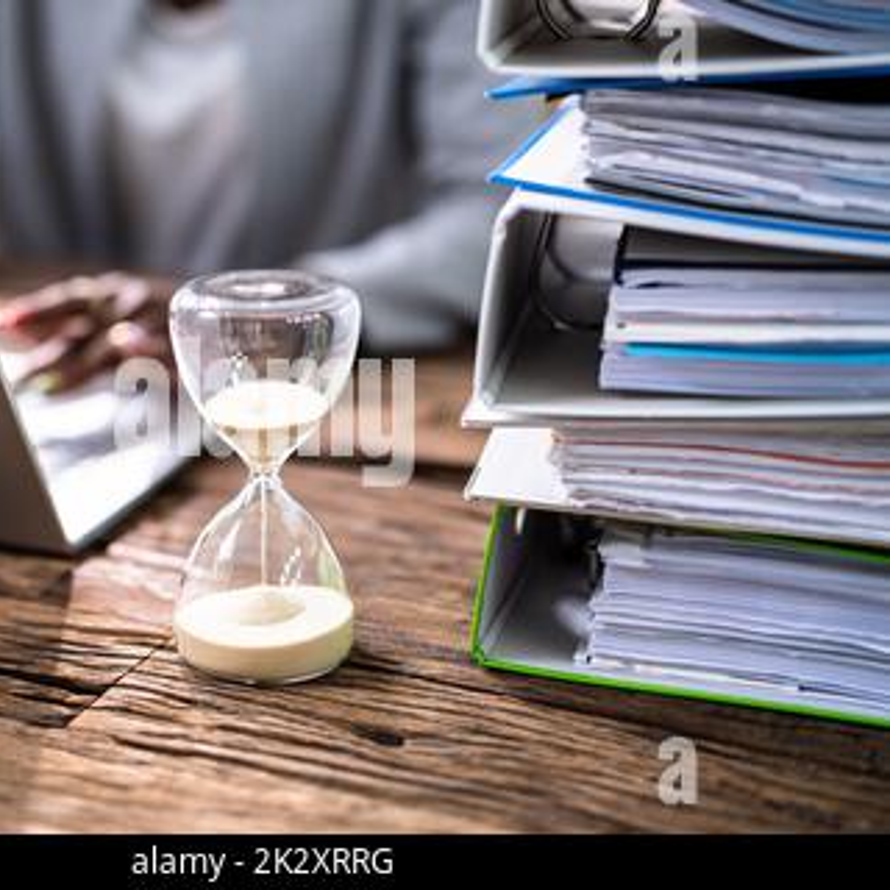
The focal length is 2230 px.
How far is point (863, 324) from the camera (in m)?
0.770
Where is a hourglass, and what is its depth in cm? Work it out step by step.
Position in the image: (265, 421)
Edge pixels: (262, 682), (265, 273)
Apparent size = √((265 - 262)² + (682 - 273)²) = 409 px
Physical size ≈ 15.0 cm
Distance = focal length × physical size / apparent size = 2230 × 15.0 / 409 = 81.8 cm
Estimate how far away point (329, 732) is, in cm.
79.2
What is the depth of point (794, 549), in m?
0.797
